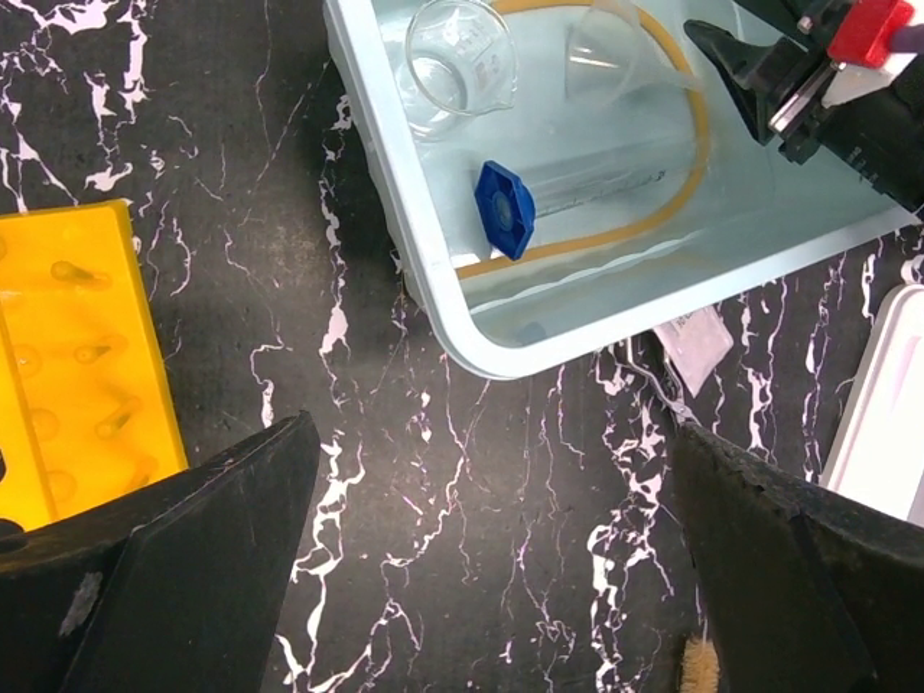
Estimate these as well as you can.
Fingertips to the blue cap, what's the distance? Answer in a sentence. That's about 23 cm.
How far is the small white packet from my fingertips? Tell me briefly. approx 33 cm
In this picture, the tan rubber tube at (692, 186) is left of the gripper or right? Answer in a sentence. The answer is right.
How far should I advance the hand so its fingertips are level with the tan rubber tube at (692, 186)? Tell me briefly. Around 28 cm forward.
